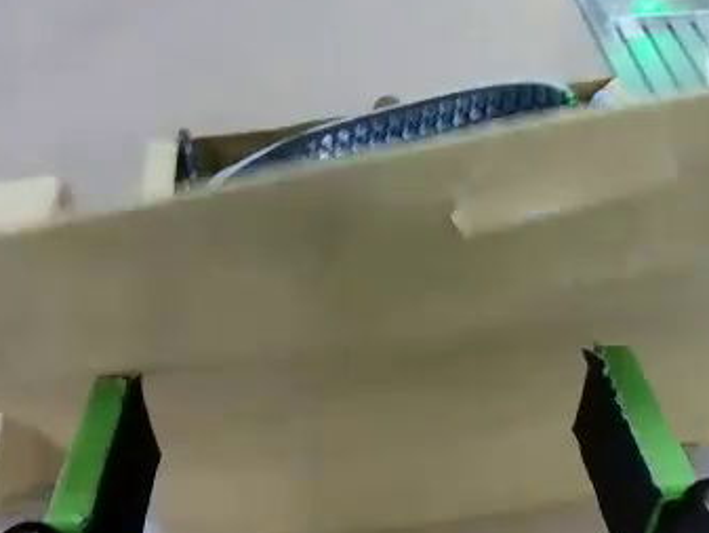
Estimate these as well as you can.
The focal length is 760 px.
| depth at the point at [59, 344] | 4.7 in |
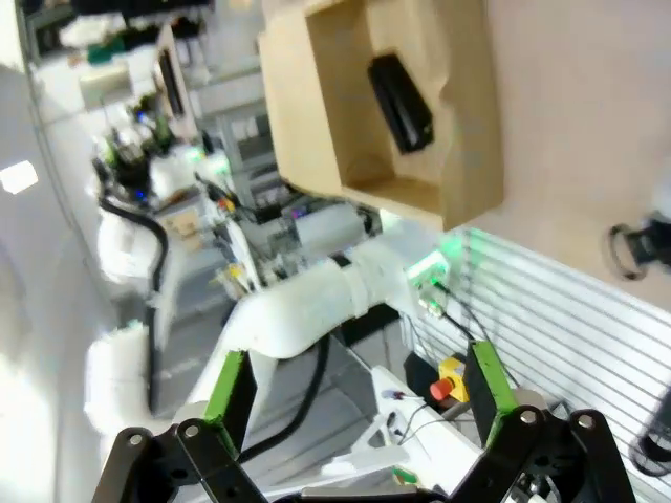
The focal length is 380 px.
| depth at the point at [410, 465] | 37.4 in |
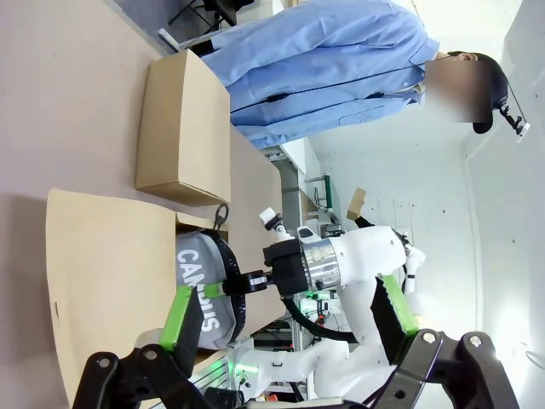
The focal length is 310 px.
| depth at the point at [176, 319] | 4.3 in |
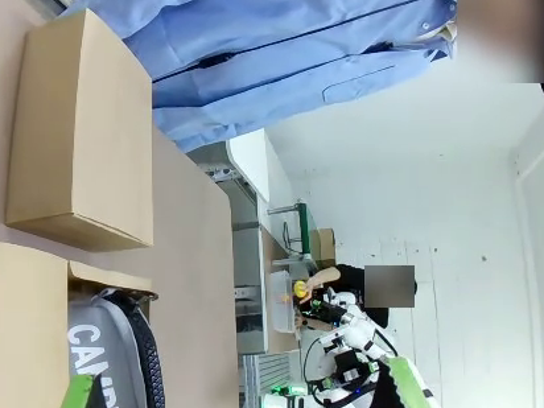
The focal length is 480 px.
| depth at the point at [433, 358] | 143.5 in |
